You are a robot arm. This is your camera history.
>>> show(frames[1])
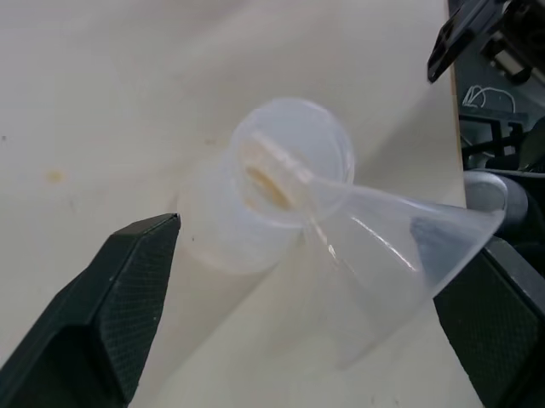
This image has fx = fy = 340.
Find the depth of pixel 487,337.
7.0 cm
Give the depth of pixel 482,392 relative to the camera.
7.3 cm
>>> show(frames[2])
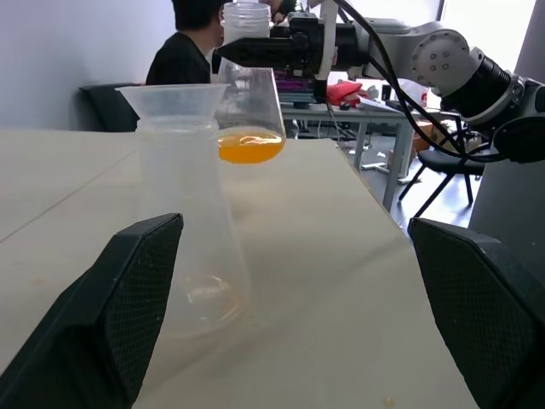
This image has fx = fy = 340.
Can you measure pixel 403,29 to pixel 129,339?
34.7 cm
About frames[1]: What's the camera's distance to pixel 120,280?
6.4 cm
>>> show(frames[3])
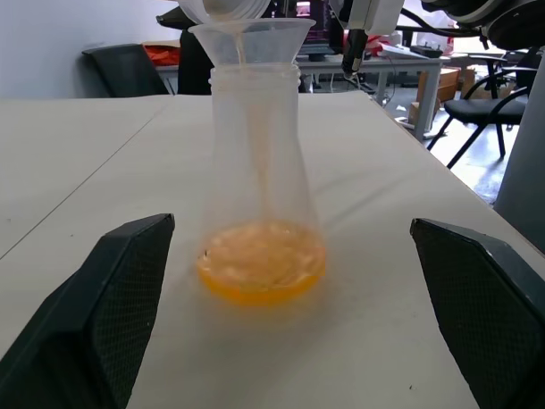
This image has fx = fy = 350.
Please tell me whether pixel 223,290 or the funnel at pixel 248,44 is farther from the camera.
pixel 223,290
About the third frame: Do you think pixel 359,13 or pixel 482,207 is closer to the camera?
pixel 359,13
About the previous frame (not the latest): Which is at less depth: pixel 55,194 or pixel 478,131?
pixel 478,131
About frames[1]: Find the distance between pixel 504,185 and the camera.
52.1 cm
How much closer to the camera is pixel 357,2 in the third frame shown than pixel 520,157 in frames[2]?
14.9 cm
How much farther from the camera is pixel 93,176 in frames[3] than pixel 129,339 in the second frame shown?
33.0 cm
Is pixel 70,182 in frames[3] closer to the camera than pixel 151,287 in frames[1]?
no
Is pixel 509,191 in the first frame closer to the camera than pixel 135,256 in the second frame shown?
no
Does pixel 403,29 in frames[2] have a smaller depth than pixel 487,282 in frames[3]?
no
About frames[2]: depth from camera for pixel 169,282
8.9 cm
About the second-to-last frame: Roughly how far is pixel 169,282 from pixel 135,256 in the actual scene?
2.2 cm
